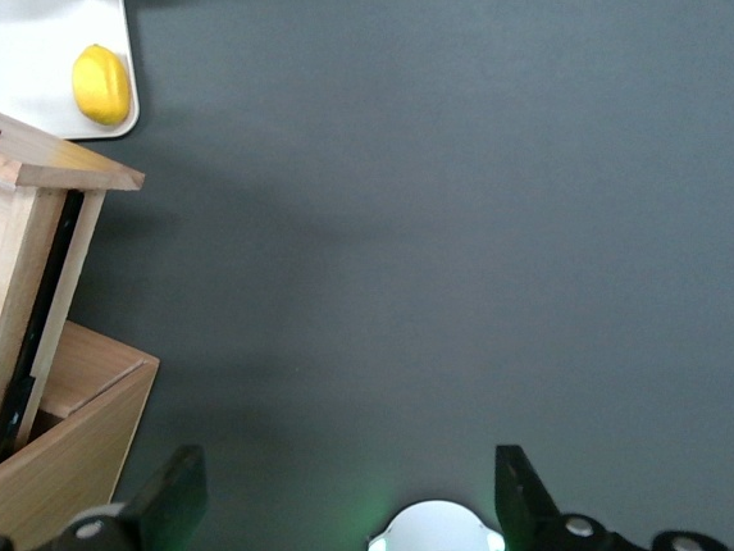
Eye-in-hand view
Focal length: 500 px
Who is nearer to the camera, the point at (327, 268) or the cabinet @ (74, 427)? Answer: The cabinet @ (74, 427)
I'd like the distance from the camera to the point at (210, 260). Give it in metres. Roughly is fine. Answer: 0.61 metres
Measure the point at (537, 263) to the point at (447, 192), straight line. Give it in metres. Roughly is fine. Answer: 0.14 metres
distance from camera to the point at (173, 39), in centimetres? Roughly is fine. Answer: 56 centimetres
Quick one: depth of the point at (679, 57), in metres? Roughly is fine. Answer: 0.55 metres
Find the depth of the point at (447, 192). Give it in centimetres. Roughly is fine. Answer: 59 centimetres
